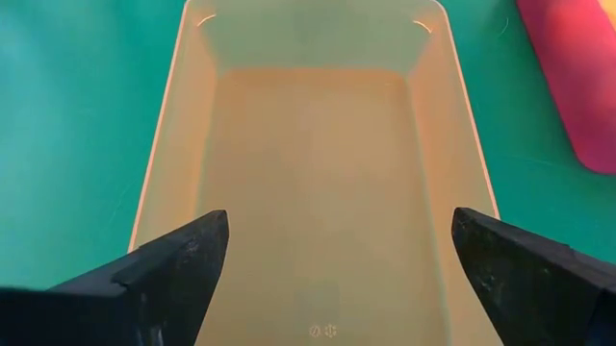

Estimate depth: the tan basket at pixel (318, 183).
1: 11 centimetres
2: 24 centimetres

2: 24 centimetres

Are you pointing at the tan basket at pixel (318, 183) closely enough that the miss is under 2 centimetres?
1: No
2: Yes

1: No

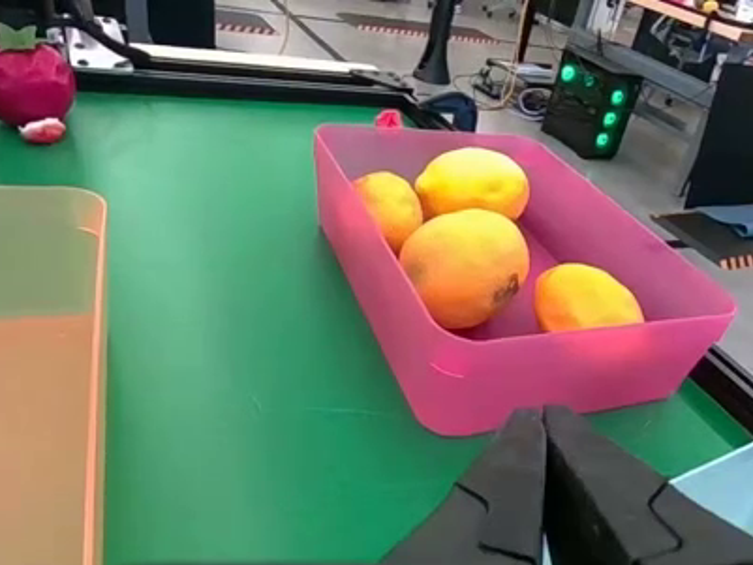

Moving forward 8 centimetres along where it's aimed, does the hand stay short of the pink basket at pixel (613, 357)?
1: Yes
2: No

1: Yes

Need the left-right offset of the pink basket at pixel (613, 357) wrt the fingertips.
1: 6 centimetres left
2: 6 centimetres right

2: 6 centimetres right

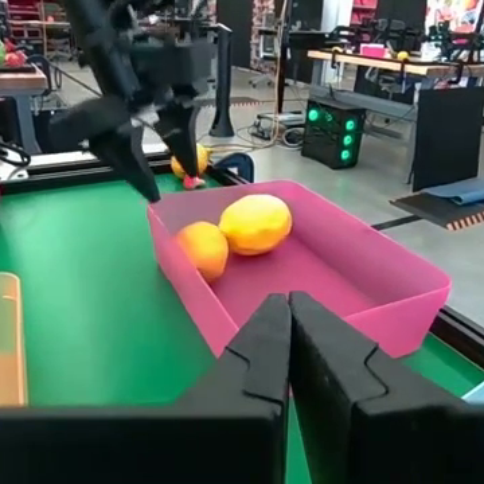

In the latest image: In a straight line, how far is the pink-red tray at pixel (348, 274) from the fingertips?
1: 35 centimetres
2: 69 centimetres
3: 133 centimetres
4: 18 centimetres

1: 35 centimetres

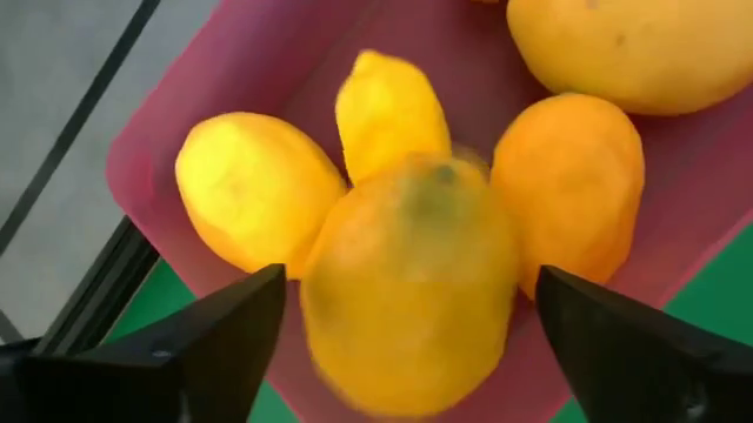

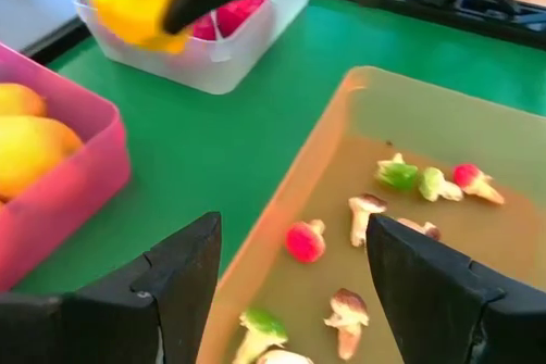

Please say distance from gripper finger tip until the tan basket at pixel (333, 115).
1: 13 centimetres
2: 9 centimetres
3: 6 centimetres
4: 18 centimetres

4: 18 centimetres

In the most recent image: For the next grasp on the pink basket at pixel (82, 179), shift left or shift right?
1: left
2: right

1: left

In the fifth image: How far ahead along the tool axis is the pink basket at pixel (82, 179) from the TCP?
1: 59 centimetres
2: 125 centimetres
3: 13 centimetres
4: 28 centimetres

3: 13 centimetres

